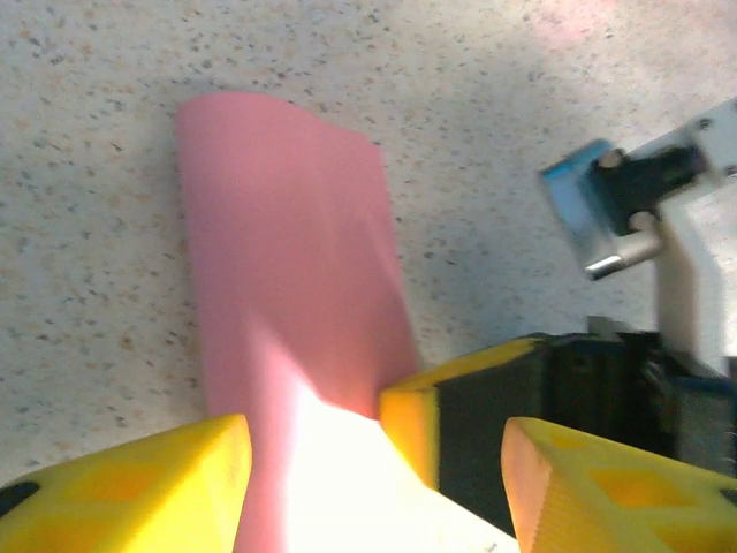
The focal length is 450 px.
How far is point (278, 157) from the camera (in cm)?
16.9
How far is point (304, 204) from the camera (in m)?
0.173
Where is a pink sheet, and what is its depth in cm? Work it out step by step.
Position in the image: (305, 333)
Edges: (201, 332), (405, 307)
Apparent span = √((405 − 201)² + (332 − 307)²) = 206 px
Actual span ≈ 8.2 cm
Distance from the camera = focal length × actual span / apparent span = 450 × 8.2 / 206 = 17.9 cm
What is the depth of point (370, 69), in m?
0.203
